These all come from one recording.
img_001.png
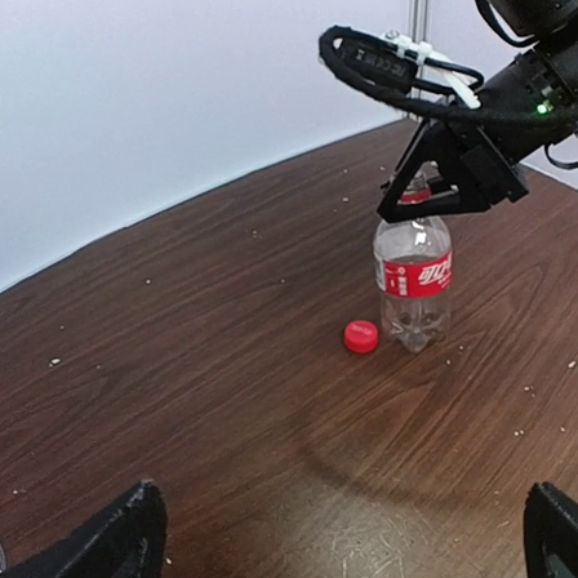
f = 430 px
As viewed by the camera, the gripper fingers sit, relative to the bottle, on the left.
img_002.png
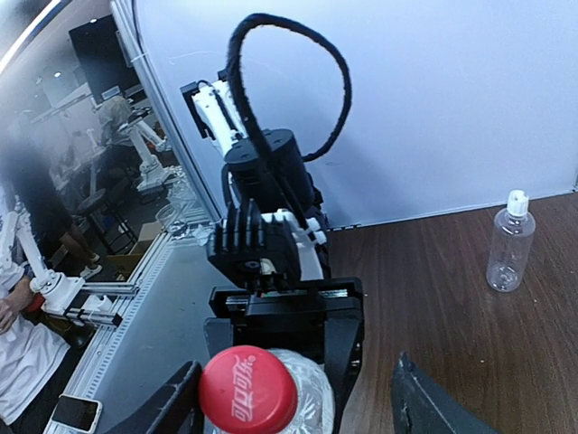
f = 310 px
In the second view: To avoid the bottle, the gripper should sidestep left.
